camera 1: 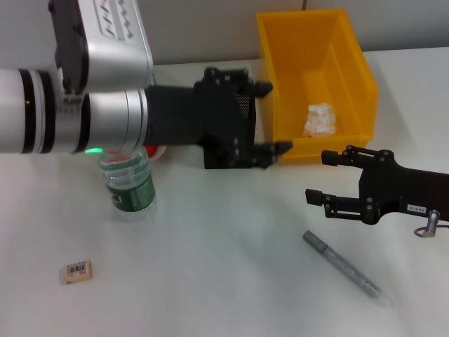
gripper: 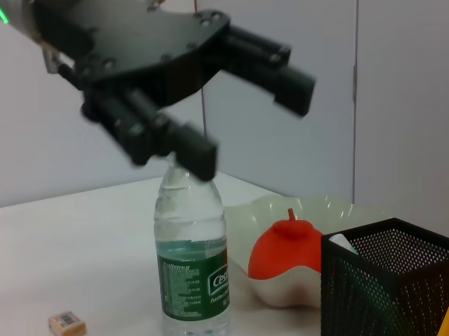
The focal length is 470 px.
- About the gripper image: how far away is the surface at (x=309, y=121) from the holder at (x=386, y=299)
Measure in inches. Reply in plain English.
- About 17.0in.
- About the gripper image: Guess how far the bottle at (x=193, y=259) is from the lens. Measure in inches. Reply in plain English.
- It's roughly 14.6in from the lens.
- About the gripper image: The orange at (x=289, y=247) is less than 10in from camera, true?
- no
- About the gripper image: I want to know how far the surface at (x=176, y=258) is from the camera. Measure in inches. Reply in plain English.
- The camera is 14.7in from the surface at (x=176, y=258).
